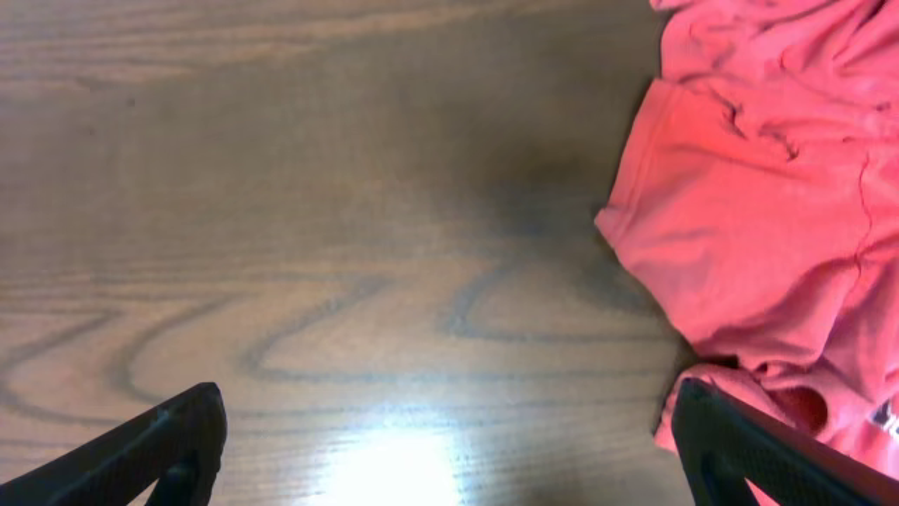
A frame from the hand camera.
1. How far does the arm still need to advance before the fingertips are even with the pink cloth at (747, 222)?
178 mm
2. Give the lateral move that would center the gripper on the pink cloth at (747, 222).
176 mm to the right
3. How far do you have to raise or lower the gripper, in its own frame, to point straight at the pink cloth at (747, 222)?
24 mm down
